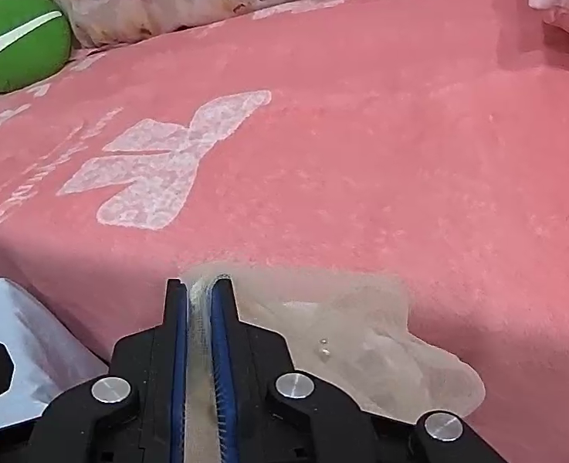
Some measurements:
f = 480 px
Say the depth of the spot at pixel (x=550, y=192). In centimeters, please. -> Its depth is about 34.7 centimeters.
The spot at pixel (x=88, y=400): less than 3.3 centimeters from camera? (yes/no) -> No
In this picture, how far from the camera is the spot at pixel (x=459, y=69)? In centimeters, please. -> Depth: 51.7 centimeters.
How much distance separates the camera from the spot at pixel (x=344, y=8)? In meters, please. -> Looks like 0.785 meters.
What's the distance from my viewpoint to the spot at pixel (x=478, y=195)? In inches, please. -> I'd say 14.6 inches.
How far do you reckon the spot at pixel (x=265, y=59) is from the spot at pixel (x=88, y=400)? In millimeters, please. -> About 703 millimeters, straight-line.
